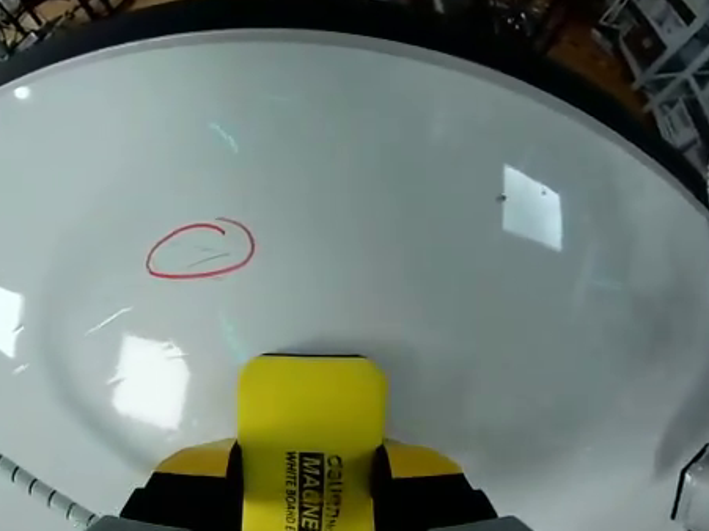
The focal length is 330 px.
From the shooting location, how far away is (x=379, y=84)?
0.530 feet

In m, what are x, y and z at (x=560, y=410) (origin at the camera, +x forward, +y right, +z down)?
(0.131, 0.106, 0.067)

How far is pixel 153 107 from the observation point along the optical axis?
0.489 ft

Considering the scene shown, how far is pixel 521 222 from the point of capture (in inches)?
5.90

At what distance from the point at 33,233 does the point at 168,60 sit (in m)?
0.14

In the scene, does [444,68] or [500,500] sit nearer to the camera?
[500,500]

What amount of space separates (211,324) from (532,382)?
147 millimetres

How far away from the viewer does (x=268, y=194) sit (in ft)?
0.46

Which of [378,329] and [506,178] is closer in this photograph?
[378,329]

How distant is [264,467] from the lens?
0.08 meters

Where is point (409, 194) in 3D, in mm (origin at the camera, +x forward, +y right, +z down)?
(147, 25, -32)

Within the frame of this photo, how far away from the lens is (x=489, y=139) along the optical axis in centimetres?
16.0

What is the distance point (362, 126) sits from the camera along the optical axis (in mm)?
153

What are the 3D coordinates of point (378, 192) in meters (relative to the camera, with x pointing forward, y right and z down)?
(0.146, 0.011, -0.033)

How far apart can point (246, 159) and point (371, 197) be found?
0.199ft

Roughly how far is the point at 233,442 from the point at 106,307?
0.311ft

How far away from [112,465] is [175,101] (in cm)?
19.7

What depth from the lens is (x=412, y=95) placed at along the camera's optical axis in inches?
6.37

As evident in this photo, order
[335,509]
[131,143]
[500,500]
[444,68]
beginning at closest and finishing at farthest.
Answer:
[335,509] → [500,500] → [131,143] → [444,68]

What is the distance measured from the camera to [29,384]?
10.6 cm

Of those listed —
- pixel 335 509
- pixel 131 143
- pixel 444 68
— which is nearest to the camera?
pixel 335 509

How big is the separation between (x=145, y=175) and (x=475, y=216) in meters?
0.16

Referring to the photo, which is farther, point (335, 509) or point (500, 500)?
point (500, 500)
